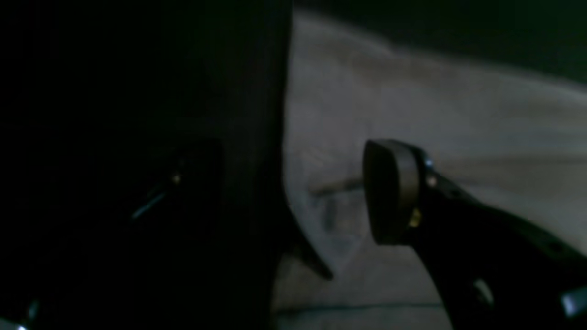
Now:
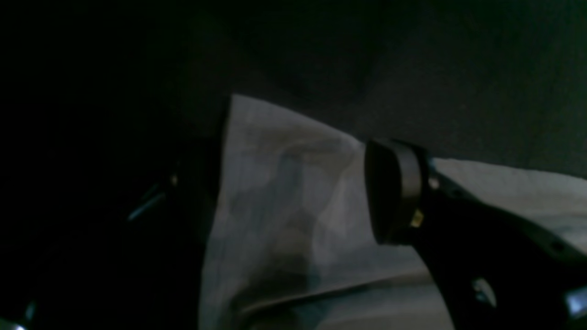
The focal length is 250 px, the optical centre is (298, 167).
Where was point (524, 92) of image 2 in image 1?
[549, 13]
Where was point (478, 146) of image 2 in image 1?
[509, 62]
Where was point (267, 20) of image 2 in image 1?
out of view
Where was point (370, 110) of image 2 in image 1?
[408, 31]
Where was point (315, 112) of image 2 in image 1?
[365, 34]
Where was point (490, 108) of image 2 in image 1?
[517, 27]
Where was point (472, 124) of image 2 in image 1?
[501, 42]
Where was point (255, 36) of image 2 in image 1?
out of view
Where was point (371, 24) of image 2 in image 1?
out of view
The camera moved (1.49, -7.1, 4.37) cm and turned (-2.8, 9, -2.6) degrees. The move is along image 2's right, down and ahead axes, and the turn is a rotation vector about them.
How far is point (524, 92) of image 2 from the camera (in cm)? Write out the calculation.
In image 1: (549, 13)
Lens distortion: too large to triangulate
Depth ≈ 17.0 cm
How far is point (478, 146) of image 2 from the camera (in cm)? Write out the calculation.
In image 1: (509, 62)
Lens distortion: small
With the camera's turn undone = (509, 62) rotated by (2.8, -9, 2.6) degrees = (457, 68)
Parallax in y = 68 - 146 = -78 px
Pixels from centre = 68 - 167 = -99 px
Depth = (focal length * move down - pixels from centre * move ahead) / parallax = (250 * (-7.1) - (-99) * 4.37) / (-78) = (-1775 - (-432.63)) / (-78) = -1342.37 / (-78) = 17.2 cm
